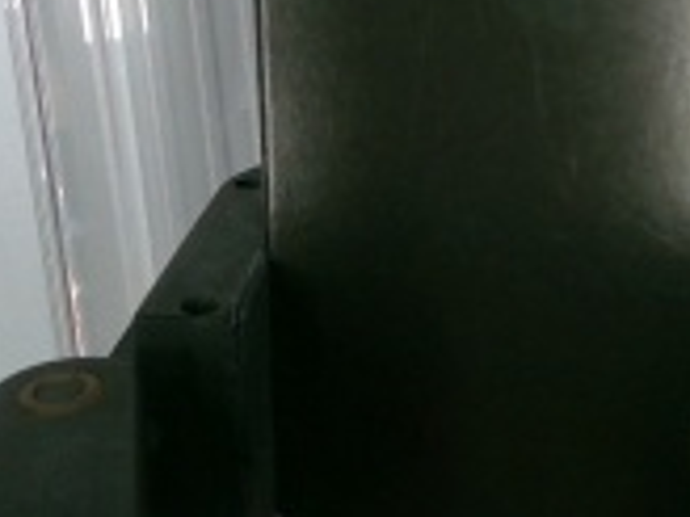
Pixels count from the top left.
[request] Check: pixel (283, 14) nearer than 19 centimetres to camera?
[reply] Yep
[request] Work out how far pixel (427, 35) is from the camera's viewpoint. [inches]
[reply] About 3 inches
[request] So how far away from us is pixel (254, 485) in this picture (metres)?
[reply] About 0.08 metres
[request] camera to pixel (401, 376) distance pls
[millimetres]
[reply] About 84 millimetres
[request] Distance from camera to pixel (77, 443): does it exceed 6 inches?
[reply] Nope
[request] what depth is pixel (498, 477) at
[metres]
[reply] About 0.08 metres
